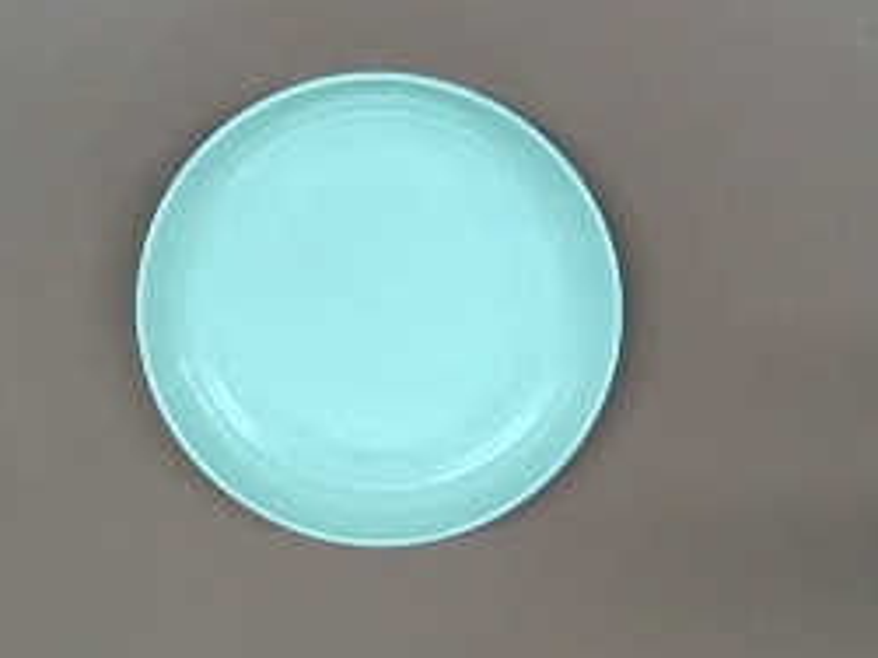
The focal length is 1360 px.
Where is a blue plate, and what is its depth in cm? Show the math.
Pixel: (379, 295)
Opposite edges: (138, 309), (620, 309)
Span in the image = 620 - 138 = 482 px
Physical span ~ 19.8 cm
Depth = focal length * physical span / span in the image = 1360 * 19.8 / 482 = 55.9 cm
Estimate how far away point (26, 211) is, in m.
0.57
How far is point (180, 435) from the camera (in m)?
0.57
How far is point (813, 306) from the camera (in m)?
0.57
